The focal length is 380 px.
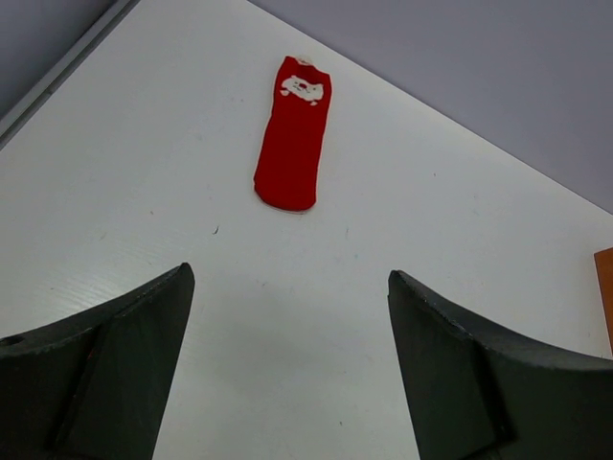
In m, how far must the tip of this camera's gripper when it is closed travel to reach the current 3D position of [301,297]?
0.278

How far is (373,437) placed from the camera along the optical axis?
39.1 cm

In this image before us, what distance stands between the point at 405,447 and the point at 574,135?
1.928ft

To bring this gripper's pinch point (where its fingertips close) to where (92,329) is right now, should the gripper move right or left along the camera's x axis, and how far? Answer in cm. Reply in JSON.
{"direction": "left", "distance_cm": 4.2}

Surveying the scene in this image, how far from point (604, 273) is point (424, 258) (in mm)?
382

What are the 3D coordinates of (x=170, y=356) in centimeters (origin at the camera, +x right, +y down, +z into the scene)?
(-4.5, 4.1, 12.4)

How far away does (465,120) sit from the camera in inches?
26.54

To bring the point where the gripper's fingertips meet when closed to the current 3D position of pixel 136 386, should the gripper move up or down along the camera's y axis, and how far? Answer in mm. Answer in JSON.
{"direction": "down", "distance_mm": 24}

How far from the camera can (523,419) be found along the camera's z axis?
5.8 centimetres

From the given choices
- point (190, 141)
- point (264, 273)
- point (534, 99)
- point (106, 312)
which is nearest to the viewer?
point (106, 312)

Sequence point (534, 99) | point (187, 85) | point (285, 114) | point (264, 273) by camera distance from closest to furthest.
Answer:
point (264, 273), point (187, 85), point (285, 114), point (534, 99)

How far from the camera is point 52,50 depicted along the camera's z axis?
440 mm

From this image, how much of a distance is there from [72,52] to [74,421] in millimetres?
505

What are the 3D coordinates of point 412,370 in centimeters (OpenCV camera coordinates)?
(3.3, 4.3, 11.6)

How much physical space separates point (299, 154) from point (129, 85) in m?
0.220

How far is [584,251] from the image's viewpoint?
0.665 m

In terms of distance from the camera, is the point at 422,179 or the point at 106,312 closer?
the point at 106,312

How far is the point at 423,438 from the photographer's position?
105 mm

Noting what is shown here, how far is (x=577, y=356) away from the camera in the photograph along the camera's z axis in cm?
6.9

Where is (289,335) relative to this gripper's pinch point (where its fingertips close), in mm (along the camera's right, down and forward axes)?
(-10, 92, 250)

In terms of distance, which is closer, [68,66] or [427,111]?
[68,66]

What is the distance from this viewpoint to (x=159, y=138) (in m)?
0.431

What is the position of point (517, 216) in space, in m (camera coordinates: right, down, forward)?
(0.360, -0.028, 0.630)

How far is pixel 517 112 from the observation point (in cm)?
63.5

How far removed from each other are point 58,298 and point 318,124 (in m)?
0.372

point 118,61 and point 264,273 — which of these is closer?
point 264,273

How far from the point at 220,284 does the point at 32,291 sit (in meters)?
0.166
